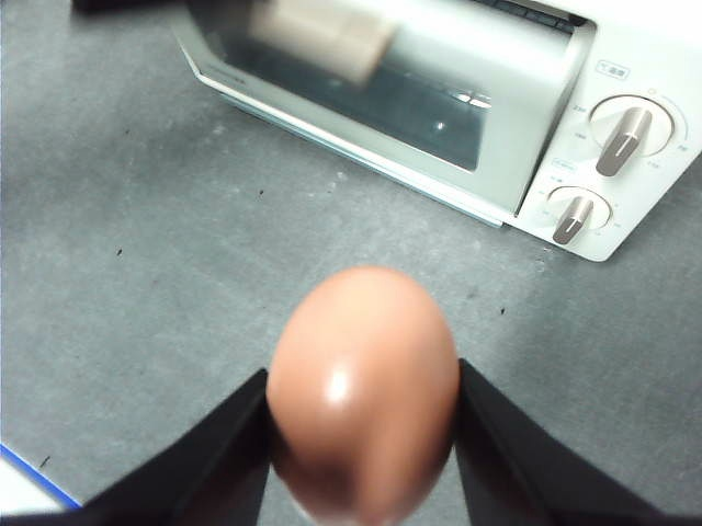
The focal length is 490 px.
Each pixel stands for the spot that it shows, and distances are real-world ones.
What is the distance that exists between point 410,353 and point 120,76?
0.503 metres

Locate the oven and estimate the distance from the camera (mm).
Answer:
(461, 89), 280 mm

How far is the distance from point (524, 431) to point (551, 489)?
0.017 metres

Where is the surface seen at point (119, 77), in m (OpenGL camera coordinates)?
(-0.235, 0.180, -0.485)

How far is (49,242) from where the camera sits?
1.344ft

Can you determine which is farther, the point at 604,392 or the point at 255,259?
the point at 255,259

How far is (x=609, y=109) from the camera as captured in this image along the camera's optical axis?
23.2 cm

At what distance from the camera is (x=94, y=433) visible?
343 mm

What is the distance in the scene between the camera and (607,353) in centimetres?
34.2

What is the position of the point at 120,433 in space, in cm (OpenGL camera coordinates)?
(-16.5, -11.9, -34.2)

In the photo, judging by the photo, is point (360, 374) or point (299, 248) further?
point (299, 248)

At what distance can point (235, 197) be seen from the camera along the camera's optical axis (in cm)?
41.6

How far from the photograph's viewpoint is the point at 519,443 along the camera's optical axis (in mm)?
83

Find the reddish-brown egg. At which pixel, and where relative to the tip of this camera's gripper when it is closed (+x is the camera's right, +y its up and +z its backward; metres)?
[362, 388], offset (-0.001, 0.007, 0.036)

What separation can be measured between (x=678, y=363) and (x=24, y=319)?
476 millimetres

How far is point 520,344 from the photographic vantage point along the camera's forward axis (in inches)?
13.71

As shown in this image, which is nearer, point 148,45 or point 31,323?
point 31,323

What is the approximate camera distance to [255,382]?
0.109 metres

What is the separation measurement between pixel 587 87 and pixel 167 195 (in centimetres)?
33.1
